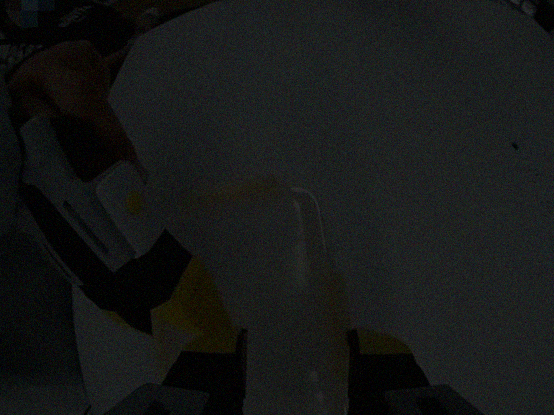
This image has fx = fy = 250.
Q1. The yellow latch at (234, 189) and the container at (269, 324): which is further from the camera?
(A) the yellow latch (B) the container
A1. (A) the yellow latch

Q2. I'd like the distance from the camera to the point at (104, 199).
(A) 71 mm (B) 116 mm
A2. (A) 71 mm

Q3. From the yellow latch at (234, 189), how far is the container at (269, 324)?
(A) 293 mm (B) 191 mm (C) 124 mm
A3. (C) 124 mm

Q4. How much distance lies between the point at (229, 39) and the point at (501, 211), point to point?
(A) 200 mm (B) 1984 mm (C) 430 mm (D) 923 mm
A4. (C) 430 mm

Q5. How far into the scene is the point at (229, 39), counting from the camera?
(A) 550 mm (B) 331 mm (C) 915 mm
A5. (B) 331 mm

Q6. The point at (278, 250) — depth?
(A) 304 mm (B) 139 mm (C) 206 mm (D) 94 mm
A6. (C) 206 mm

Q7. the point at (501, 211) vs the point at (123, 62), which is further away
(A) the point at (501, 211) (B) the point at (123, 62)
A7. (B) the point at (123, 62)

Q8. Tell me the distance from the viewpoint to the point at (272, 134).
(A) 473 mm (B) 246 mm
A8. (B) 246 mm

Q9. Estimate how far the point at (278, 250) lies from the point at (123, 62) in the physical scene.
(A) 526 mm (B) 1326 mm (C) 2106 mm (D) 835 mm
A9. (A) 526 mm

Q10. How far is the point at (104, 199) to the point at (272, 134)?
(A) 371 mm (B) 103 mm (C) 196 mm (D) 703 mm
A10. (C) 196 mm

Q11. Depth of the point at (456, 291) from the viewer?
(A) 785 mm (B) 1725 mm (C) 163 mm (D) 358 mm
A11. (C) 163 mm

